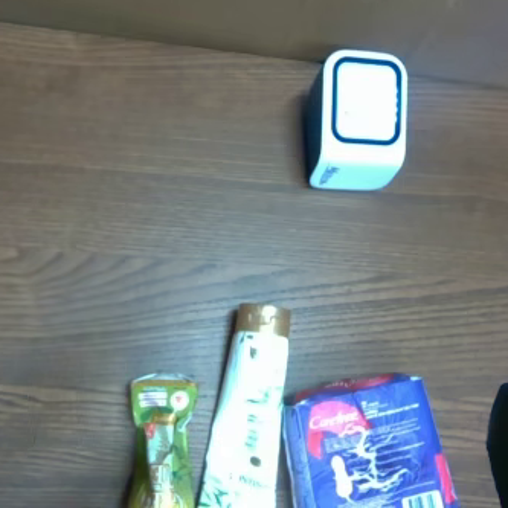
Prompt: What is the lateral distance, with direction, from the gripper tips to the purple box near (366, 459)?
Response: From here, 11.4 centimeters right.

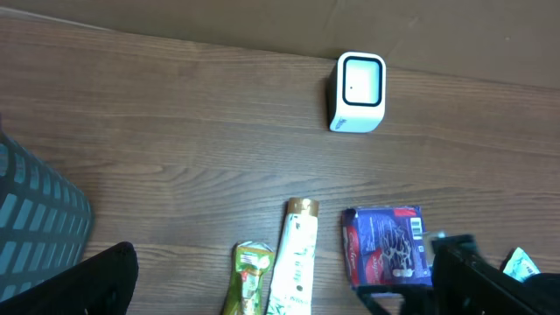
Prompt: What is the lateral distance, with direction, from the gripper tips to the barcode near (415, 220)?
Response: From here, 20.5 centimeters right.

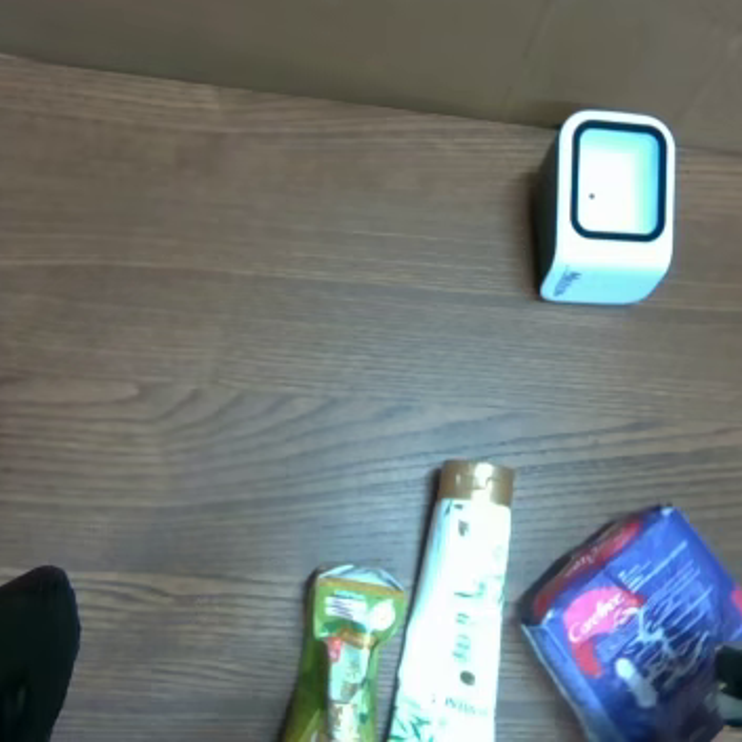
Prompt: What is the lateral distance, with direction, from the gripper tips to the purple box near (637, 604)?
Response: From here, 12.7 centimeters right.

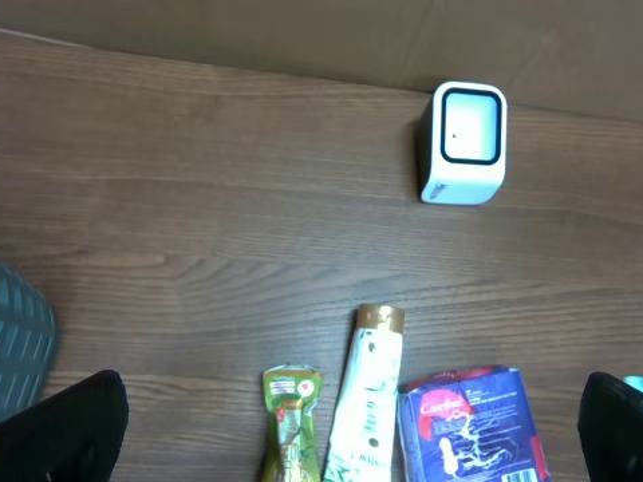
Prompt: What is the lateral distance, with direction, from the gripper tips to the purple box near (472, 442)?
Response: From here, 11.4 centimeters right.

